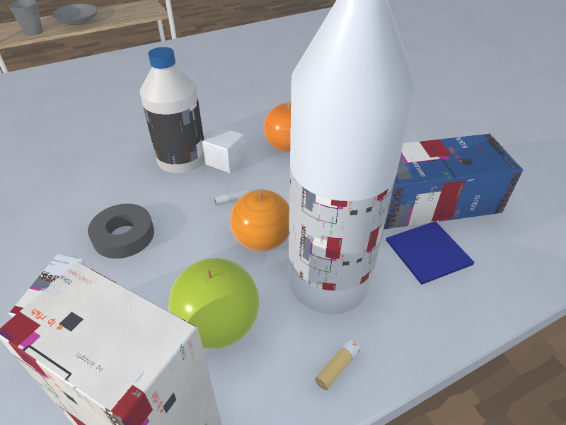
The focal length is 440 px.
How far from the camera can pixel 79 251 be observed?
50.3 centimetres

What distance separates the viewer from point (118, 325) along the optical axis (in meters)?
0.244

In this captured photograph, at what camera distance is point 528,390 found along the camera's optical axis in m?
1.256

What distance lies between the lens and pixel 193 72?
2.673ft

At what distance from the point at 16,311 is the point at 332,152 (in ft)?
0.906

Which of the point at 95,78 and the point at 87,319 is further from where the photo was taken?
the point at 95,78

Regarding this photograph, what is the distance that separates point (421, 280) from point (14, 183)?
20.93 inches

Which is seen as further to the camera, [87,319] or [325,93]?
[325,93]

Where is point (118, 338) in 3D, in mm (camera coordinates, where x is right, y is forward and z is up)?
(-89, 239, -68)

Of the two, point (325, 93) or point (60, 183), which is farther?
point (60, 183)

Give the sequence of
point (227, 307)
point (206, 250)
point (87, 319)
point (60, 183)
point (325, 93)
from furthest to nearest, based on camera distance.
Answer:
point (60, 183) → point (206, 250) → point (227, 307) → point (325, 93) → point (87, 319)

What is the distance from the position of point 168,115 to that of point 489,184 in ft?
1.276

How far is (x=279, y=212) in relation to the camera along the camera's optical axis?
1.535ft

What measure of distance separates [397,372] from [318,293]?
0.329 ft

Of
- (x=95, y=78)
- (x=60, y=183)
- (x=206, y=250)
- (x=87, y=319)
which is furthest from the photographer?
(x=95, y=78)

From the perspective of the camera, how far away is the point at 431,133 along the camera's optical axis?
67.4 centimetres

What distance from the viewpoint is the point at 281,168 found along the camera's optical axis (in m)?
0.613

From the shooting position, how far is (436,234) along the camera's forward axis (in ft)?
1.697

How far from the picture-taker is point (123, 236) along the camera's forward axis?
1.621 ft

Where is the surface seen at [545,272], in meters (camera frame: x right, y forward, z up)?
(0.287, 0.483, -0.065)

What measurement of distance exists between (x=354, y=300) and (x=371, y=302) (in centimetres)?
2.7

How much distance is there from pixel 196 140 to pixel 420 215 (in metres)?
0.302

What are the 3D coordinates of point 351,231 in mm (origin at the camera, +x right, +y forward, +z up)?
(56, 361, -16)
